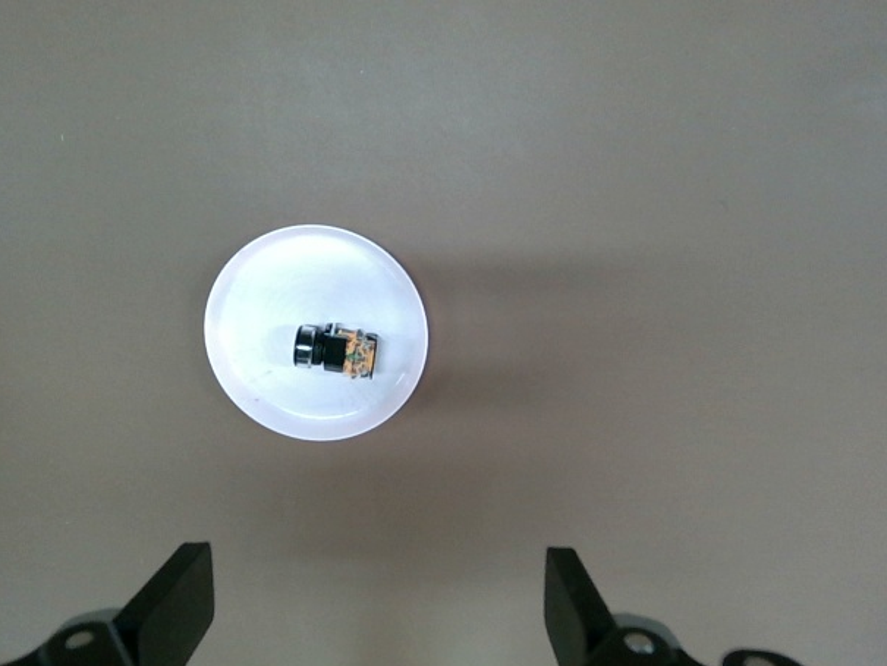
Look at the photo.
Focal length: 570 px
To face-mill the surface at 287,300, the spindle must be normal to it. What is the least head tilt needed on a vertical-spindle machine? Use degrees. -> About 2 deg
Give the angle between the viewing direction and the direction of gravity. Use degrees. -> About 13 deg
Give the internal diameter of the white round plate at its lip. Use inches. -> About 6.9 in
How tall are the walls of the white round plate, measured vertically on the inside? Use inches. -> About 0.6 in
